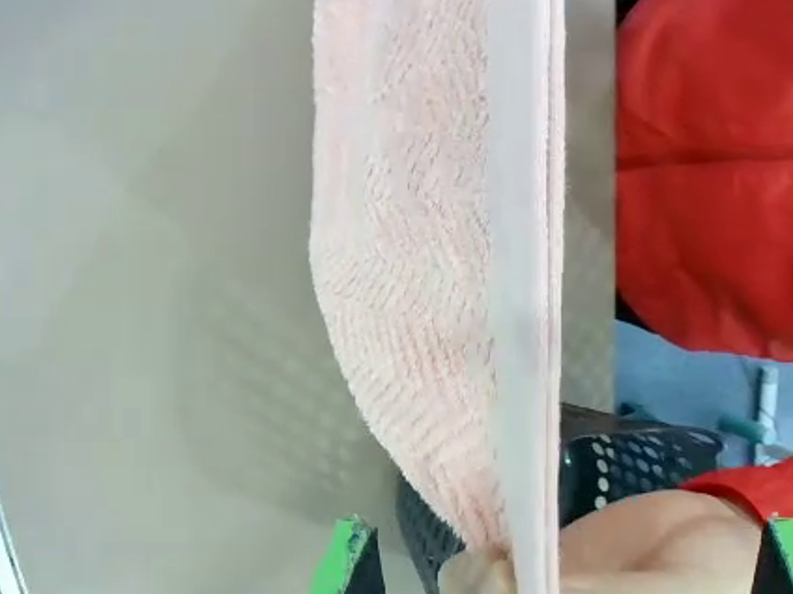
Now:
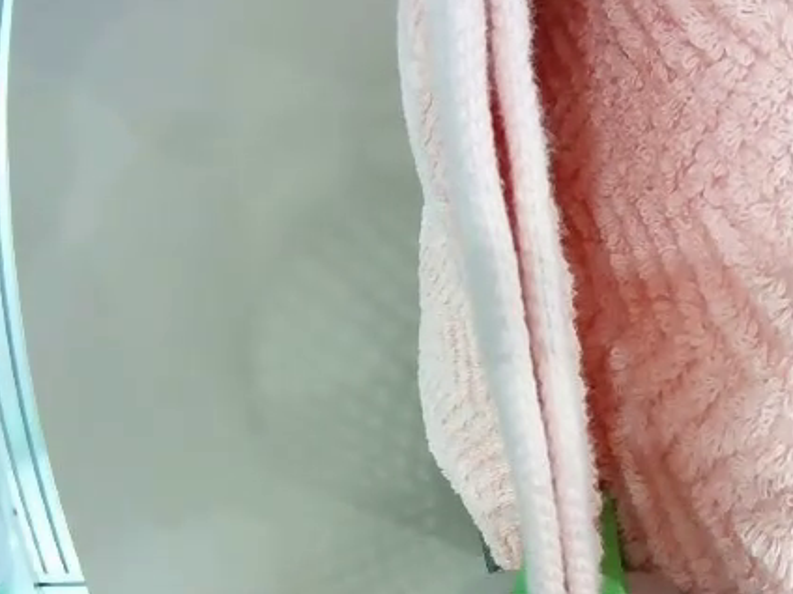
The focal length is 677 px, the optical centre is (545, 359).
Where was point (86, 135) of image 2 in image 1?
[27, 165]
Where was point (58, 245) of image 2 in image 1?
[0, 270]
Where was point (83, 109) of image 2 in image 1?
[23, 140]
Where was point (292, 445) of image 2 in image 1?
[221, 451]
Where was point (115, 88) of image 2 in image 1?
[53, 121]
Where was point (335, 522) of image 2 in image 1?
[263, 522]
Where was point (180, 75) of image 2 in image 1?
[114, 109]
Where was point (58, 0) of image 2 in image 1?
[1, 36]
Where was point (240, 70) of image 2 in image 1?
[168, 104]
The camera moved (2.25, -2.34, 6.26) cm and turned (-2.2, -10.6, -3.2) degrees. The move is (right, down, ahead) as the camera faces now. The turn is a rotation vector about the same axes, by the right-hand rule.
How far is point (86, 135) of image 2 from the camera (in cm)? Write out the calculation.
In image 1: (27, 165)
Lens distortion: too large to triangulate
Estimated depth ~ 39.6 cm
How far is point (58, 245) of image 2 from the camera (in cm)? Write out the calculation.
In image 1: (0, 270)
Lens distortion: too large to triangulate
Estimated depth ~ 40.9 cm
